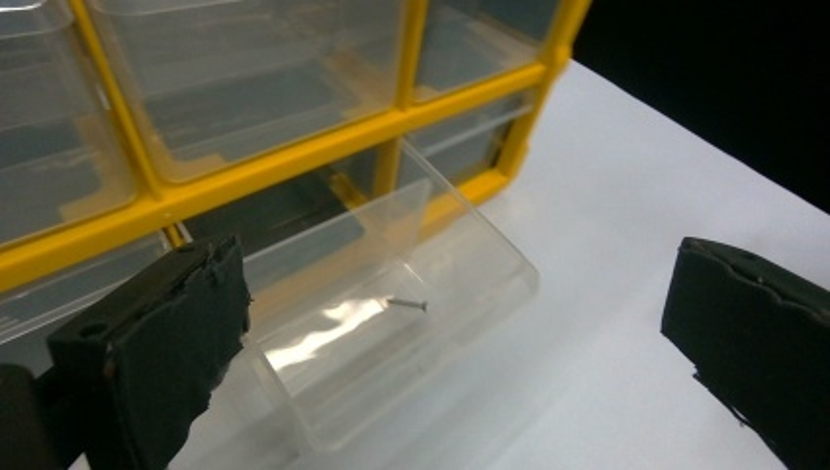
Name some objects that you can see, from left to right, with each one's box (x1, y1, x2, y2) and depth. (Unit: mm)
1. yellow drawer organizer: [0, 0, 589, 292]; 153 mm
2. clear plastic drawer: [0, 0, 133, 245]; 130 mm
3. clear plastic drawer: [0, 233, 168, 374]; 147 mm
4. clear plastic drawer: [88, 0, 403, 180]; 147 mm
5. clear plastic drawer: [204, 151, 538, 458]; 276 mm
6. clear plastic drawer: [399, 92, 532, 184]; 291 mm
7. clear plastic drawer: [415, 0, 558, 100]; 219 mm

